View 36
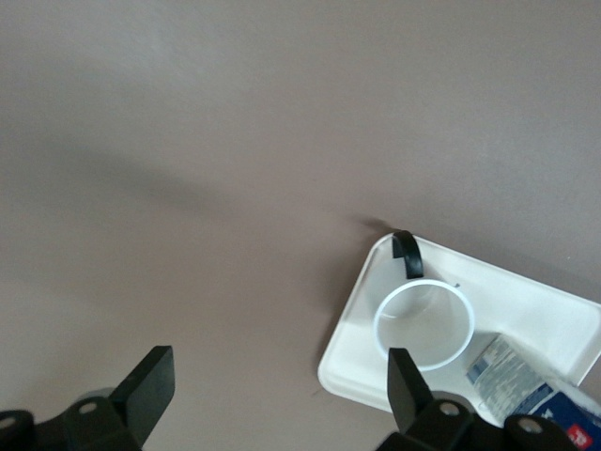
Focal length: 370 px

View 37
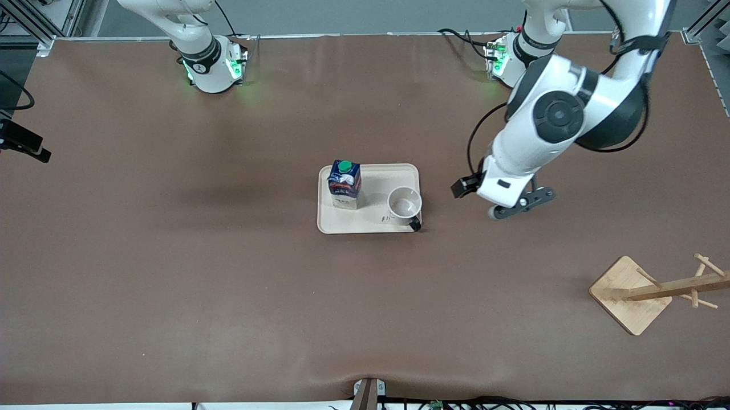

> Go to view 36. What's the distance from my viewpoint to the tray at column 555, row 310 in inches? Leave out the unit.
16.5
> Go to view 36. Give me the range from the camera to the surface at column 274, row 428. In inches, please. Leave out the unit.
18.7
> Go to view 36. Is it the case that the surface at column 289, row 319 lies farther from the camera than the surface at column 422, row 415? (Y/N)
Y
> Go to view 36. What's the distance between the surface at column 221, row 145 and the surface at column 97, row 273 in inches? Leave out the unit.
8.3
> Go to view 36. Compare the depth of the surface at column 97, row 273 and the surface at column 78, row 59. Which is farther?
surface at column 97, row 273
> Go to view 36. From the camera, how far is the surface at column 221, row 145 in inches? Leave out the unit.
15.0
